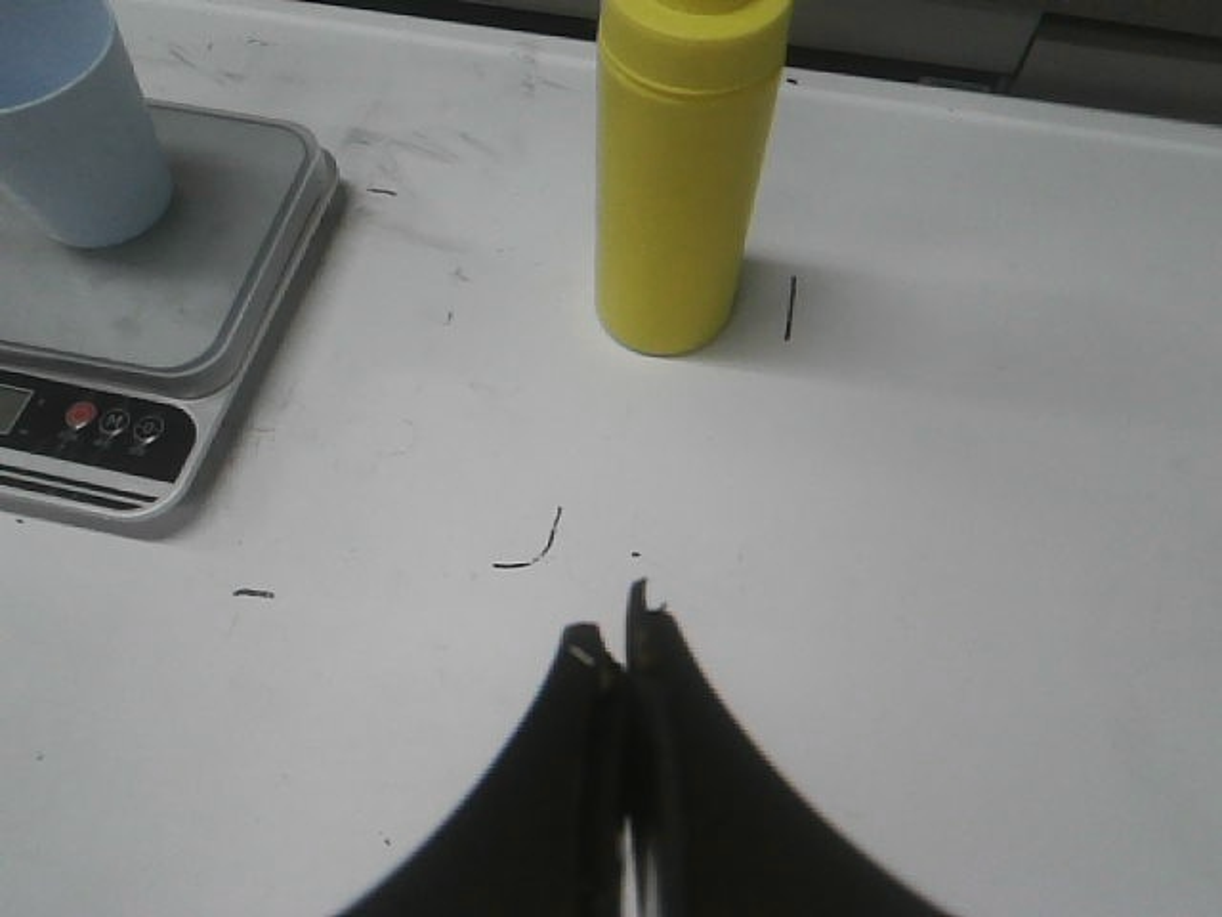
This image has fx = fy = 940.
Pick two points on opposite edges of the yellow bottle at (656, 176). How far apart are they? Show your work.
True size ~ 5.8 cm
Edges: (599, 176), (757, 178)
Size in pixels = sqrt((757 - 599)**2 + (178 - 176)**2) = 158 px
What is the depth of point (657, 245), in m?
0.355
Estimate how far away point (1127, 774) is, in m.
0.331
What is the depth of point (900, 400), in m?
0.411
